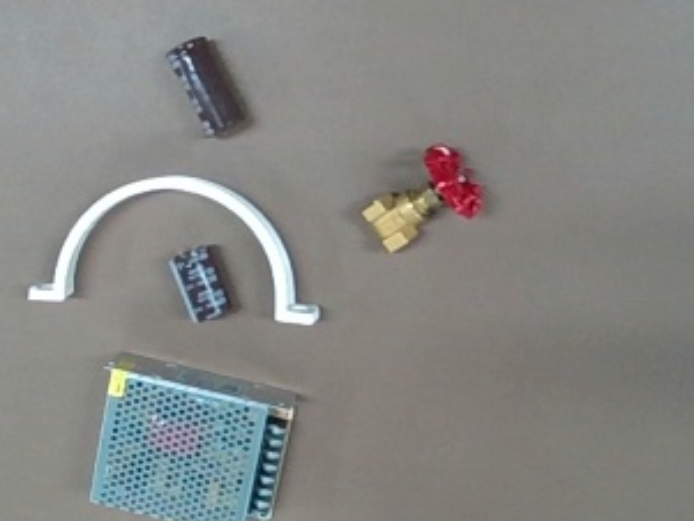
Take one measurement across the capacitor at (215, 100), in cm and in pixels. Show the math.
Physical size ≈ 6.7 cm
Edges: (185, 41), (232, 134)
Apparent size = √((232 − 185)² + (134 − 41)²) = 104 px
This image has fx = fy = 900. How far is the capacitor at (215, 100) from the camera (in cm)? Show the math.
Distance = focal length × physical size ÷ apparent size = 900 × 6.7 ÷ 104 = 58.0 cm
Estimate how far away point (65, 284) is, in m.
0.617
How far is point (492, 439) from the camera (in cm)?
62.5
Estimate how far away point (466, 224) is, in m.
0.604
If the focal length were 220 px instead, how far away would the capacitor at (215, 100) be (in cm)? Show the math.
Distance = focal length × physical size ÷ apparent size = 220 × 6.7 ÷ 104 = 14.2 cm
